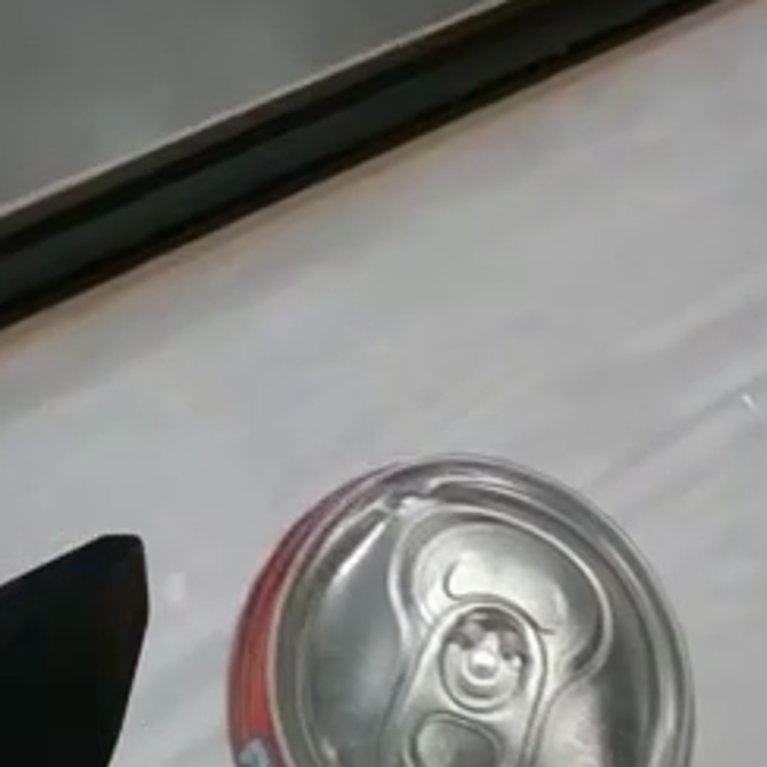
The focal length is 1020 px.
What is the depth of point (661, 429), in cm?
27.7
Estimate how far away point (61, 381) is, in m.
0.267
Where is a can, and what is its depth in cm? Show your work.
Pixel: (457, 655)
Edge pixels: (231, 702), (689, 702)
Span in the image = 689 - 231 = 458 px
Physical span ≈ 5.8 cm
Distance from the camera = focal length · physical span / span in the image = 1020 · 5.8 / 458 = 12.9 cm
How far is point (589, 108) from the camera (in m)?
0.317
